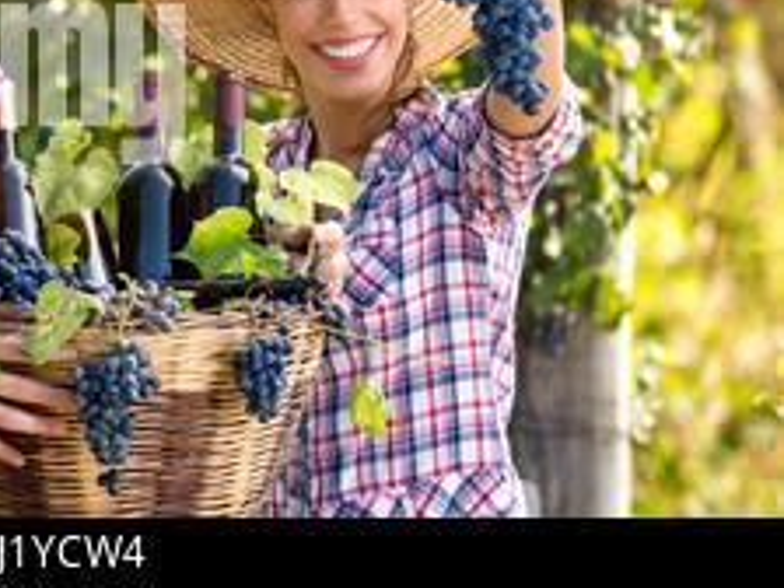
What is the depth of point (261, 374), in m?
4.18
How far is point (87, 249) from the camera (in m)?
4.55
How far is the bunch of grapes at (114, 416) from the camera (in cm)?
412.3
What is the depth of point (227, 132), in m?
4.48
